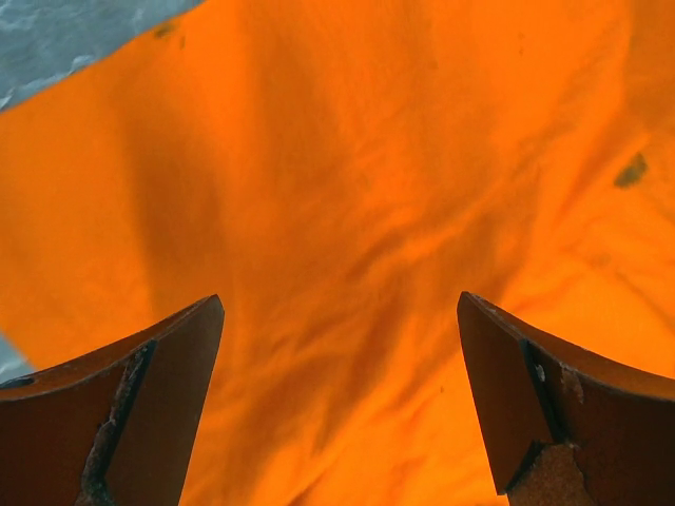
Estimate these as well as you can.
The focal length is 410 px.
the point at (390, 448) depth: 199 millimeters
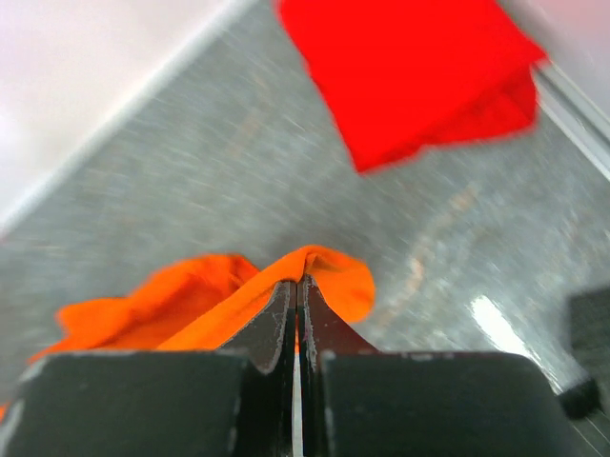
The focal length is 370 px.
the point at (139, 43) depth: 475 millimeters
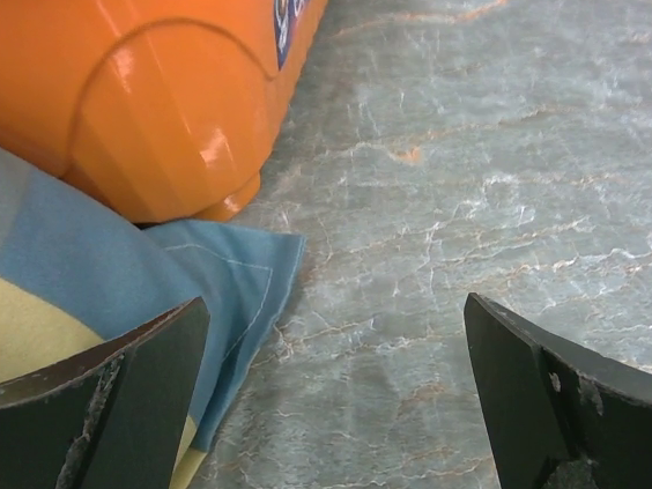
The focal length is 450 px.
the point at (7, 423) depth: 61 millimeters
